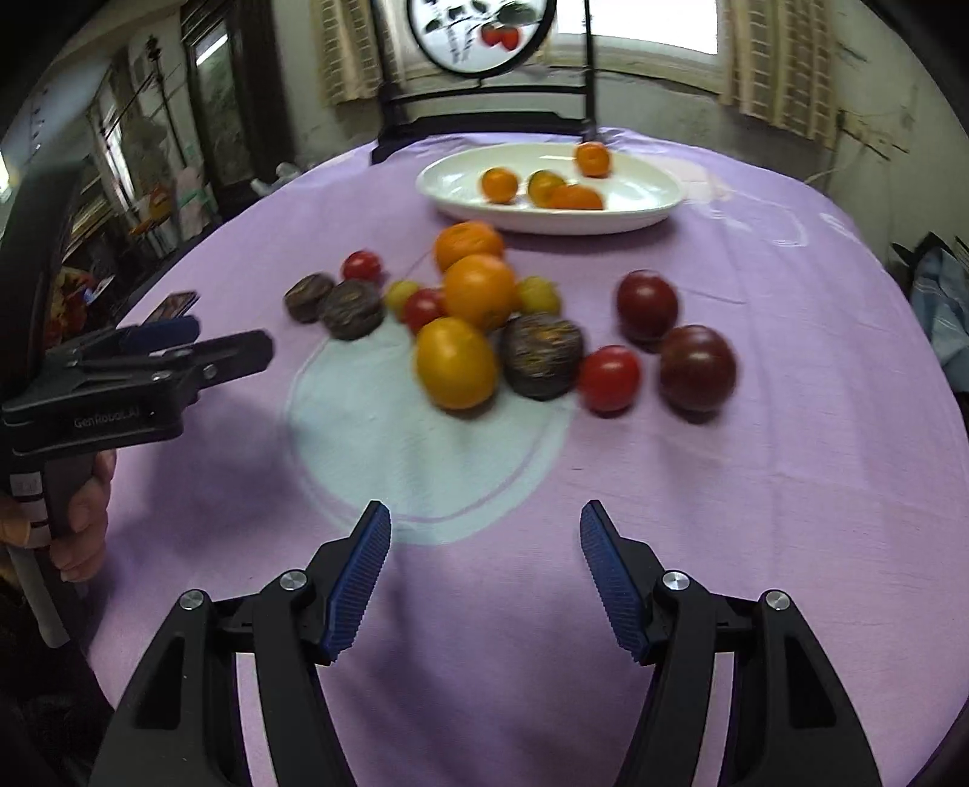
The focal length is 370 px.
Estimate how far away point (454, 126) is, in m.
0.480
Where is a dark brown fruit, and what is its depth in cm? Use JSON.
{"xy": [697, 362], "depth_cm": 14.1}
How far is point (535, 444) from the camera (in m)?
0.161
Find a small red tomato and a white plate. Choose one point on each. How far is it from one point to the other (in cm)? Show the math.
Small red tomato: pixel (610, 375), depth ≈ 15.3 cm
White plate: pixel (641, 195), depth ≈ 30.8 cm
Difference across the image ≈ 22.9 cm
Depth difference = 30.8 − 15.3 = 15.5 cm
Distance = √(difference across the image² + depth difference²) = √(22.9² + 15.5²) = 27.7 cm
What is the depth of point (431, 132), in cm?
49.8
